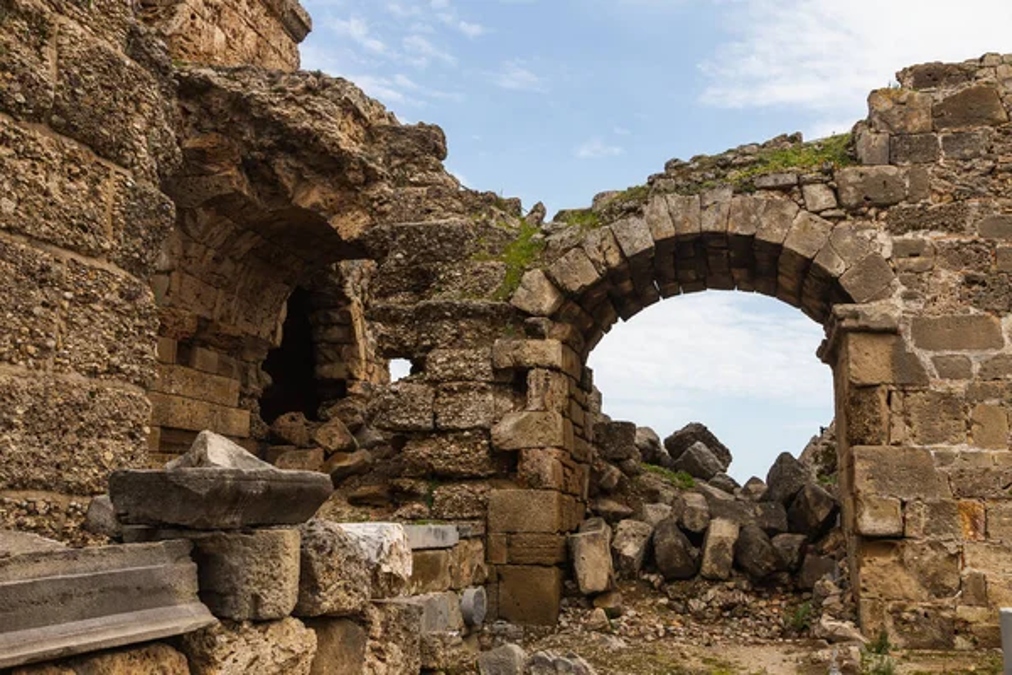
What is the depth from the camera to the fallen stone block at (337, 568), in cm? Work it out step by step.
Edge pixels: (329, 521), (329, 616)
Real size parallel to the image plane ≈ 30.9 cm
Size in the image = 616 − 521 = 95 px
Focal length ≈ 970 px
Depth = focal length × real size / size in the image = 970 × 30.9 / 95 = 315.5 cm
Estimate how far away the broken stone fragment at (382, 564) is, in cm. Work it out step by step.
Edge pixels: (369, 522), (403, 594)
Real size parallel to the image plane ≈ 31.2 cm
Size in the image = √((403 − 369)² + (594 − 522)²) = 80 px
Depth = focal length × real size / size in the image = 970 × 31.2 / 80 = 378.3 cm
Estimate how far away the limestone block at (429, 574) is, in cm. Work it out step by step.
Edge pixels: (431, 550), (431, 592)
Real size parallel to the image plane ≈ 27.4 cm
Size in the image = 592 − 550 = 42 px
Depth = focal length × real size / size in the image = 970 × 27.4 / 42 = 632.8 cm
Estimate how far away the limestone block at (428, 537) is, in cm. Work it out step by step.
Edge pixels: (406, 538), (459, 536)
Real size parallel to the image plane ≈ 34.8 cm
Size in the image = √((459 − 406)² + (538 − 536)²) = 53 px
Depth = focal length × real size / size in the image = 970 × 34.8 / 53 = 636.9 cm
